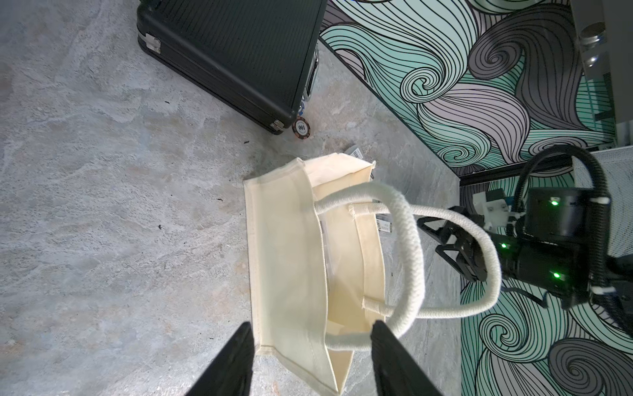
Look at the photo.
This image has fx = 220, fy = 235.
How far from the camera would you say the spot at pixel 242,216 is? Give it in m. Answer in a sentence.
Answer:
I'd say 0.327 metres.
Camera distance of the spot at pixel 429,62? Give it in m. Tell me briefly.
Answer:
0.539 metres.
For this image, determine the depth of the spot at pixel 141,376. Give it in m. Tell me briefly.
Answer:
About 0.238 metres.
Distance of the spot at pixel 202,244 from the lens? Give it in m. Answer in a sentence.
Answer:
It's 0.291 metres away.
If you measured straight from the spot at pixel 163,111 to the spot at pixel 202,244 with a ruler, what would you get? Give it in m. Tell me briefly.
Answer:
About 0.167 metres, straight-line.
